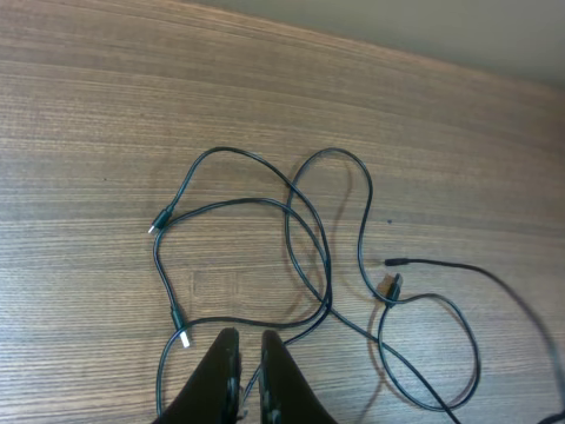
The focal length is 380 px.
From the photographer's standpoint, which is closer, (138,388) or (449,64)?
(138,388)

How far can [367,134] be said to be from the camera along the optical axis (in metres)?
0.43

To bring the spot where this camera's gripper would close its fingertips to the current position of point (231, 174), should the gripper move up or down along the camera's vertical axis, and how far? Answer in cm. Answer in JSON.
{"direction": "up", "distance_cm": 6.8}

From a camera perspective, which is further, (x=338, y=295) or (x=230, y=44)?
(x=230, y=44)

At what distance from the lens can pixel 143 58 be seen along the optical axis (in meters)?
0.35

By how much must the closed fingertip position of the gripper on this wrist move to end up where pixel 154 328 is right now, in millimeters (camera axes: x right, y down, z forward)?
(-89, 54, 189)

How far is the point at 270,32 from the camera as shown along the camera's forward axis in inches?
16.57

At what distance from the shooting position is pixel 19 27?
0.31 meters

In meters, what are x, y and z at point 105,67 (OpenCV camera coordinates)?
(-0.160, -0.130, 0.333)

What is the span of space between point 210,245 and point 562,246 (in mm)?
443

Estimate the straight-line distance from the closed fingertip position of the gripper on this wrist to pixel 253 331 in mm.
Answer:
227

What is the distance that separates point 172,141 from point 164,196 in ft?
0.17

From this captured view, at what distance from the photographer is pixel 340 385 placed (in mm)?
328

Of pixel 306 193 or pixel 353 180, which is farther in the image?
pixel 353 180

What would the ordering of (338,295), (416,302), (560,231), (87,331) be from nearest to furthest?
1. (87,331)
2. (338,295)
3. (416,302)
4. (560,231)

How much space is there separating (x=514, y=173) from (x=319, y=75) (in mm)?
285

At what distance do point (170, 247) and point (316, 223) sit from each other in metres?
0.14

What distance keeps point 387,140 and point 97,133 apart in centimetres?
30.2

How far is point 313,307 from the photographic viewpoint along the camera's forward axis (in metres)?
0.34

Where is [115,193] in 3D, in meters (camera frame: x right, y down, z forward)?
(-0.136, -0.015, 0.302)

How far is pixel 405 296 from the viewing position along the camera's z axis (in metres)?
0.38

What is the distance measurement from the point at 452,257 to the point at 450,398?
0.14 metres

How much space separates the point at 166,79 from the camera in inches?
13.89

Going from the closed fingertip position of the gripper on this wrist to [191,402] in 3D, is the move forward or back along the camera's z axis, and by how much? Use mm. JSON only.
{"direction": "back", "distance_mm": 36}

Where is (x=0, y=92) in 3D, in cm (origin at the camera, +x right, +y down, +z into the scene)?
(-22.8, -9.7, 29.0)

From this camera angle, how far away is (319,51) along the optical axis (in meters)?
0.44

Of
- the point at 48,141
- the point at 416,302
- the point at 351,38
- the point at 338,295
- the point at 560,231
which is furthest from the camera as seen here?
the point at 560,231
